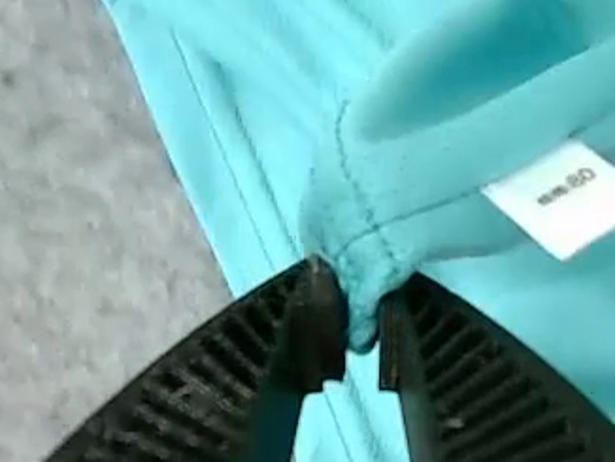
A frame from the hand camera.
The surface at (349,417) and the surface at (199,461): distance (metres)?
0.104 meters or so.

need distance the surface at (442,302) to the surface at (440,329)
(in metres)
Estimated: 0.007 meters.

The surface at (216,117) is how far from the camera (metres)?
0.184 meters, roughly.

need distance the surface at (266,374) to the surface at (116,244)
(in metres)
Somewhere around 0.107 meters.

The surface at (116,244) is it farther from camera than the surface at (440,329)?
yep

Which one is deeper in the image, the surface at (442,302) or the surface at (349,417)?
The surface at (349,417) lies farther out.

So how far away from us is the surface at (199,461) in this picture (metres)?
Depth: 0.092 meters.

